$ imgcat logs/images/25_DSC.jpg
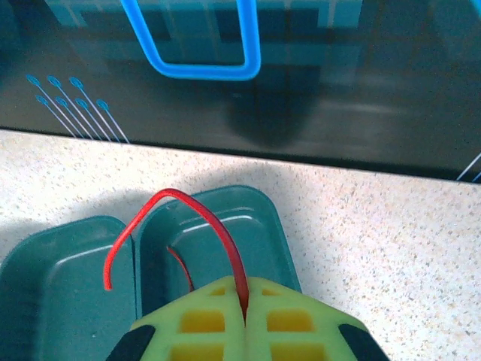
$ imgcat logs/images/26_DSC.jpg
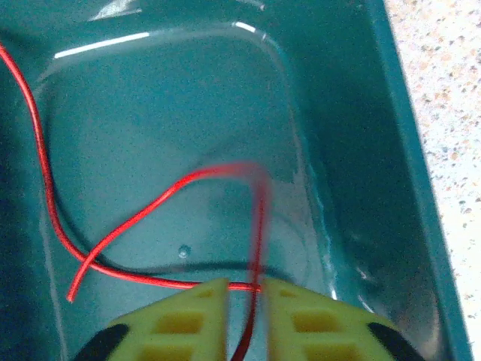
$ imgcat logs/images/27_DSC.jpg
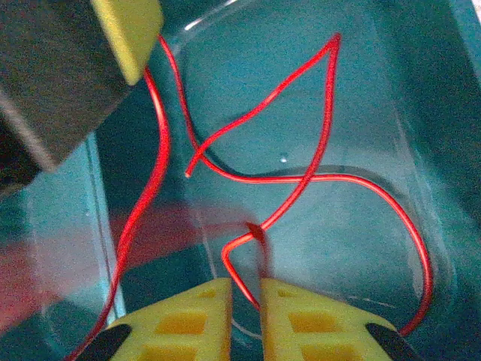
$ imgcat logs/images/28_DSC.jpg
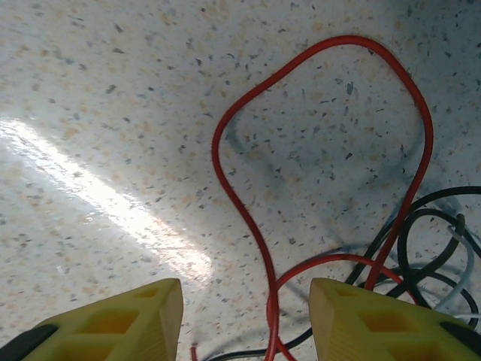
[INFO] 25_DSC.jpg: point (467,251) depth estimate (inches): 13.4
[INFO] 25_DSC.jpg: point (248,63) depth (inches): 12.2
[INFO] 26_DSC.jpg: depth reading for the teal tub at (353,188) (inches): 4.4
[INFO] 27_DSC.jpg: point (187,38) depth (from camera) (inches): 7.9
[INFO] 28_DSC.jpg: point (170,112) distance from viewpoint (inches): 4.7
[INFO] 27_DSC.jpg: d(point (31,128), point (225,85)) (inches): 5.3
